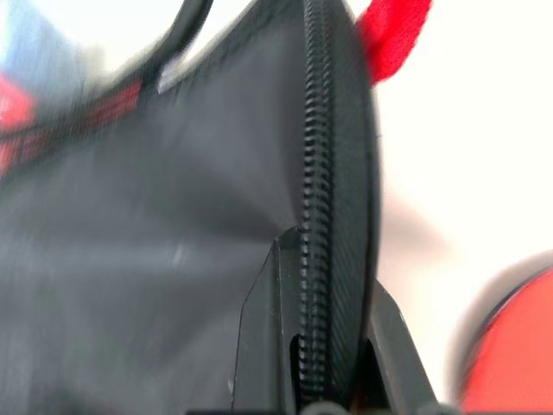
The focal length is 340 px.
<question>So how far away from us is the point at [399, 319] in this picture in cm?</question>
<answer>6.9</answer>
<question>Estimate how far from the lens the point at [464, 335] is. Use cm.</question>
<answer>16.2</answer>
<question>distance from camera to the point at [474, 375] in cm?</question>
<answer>15.5</answer>
